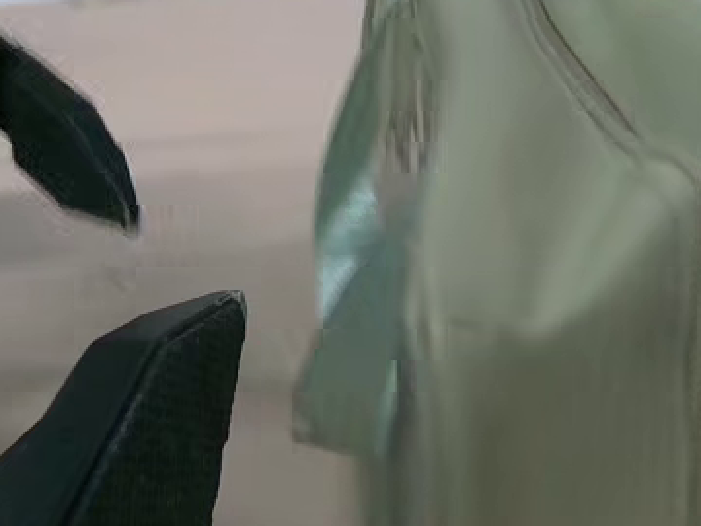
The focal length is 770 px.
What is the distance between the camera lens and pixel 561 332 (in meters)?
0.099

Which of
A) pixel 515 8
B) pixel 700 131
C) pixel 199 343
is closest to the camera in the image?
pixel 199 343

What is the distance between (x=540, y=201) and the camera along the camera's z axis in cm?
10.2

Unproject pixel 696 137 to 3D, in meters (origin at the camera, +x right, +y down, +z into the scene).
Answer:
(0.057, -0.021, 0.121)

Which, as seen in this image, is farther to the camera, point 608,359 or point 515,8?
point 515,8

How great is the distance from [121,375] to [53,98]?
14.9 centimetres

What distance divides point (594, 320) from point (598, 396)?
0.034 feet

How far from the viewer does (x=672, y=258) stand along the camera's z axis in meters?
0.095

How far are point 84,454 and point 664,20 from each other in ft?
0.447

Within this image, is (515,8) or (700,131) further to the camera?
(515,8)

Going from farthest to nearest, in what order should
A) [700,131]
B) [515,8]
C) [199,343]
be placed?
[515,8], [700,131], [199,343]

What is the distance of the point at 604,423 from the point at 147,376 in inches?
2.29

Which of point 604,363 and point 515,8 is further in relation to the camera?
point 515,8

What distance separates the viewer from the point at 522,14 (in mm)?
157

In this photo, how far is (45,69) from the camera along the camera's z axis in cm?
21.1

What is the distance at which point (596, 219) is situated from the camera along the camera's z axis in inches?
3.81

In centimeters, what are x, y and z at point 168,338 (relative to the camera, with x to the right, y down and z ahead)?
(-1.9, 0.8, 8.3)

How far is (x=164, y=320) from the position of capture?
0.297 ft

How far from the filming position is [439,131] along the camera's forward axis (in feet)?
0.385

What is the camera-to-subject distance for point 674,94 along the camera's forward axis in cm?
13.2

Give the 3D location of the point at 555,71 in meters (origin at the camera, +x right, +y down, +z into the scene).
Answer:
(0.038, -0.036, 0.139)

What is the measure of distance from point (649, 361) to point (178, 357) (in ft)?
0.199
